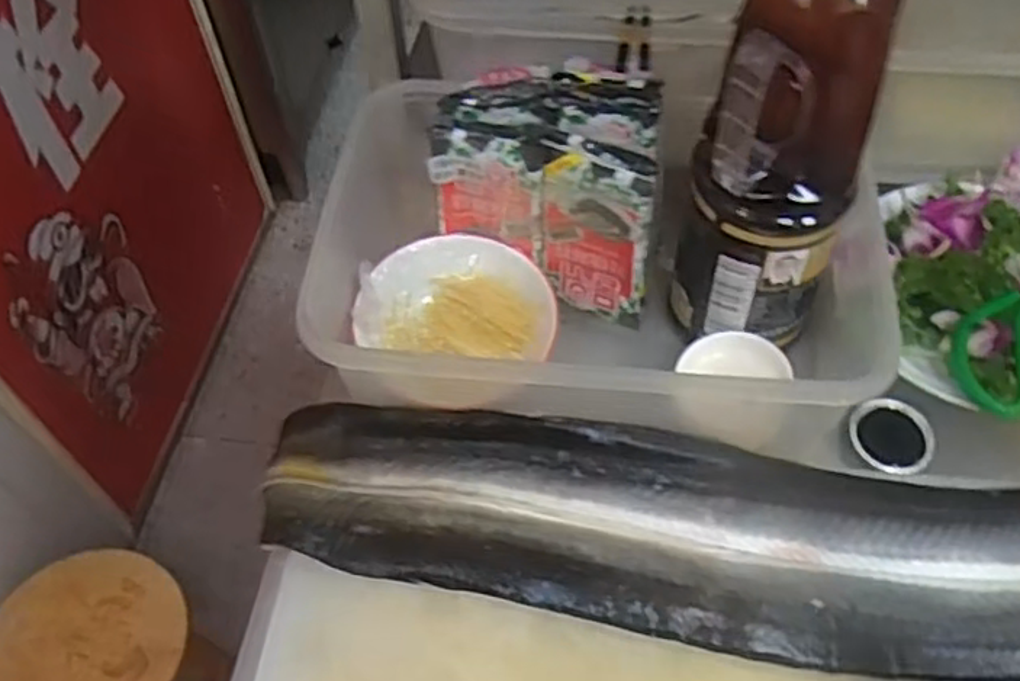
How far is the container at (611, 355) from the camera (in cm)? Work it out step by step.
Endpoints: (312, 242), (898, 314)
Real size ~ 39.2 cm
Apparent size = sqrt((898 - 312)**2 + (314 - 242)**2) = 590 px
Focal length ~ 890 px
Depth = focal length * real size / apparent size = 890 * 39.2 / 590 = 59.1 cm
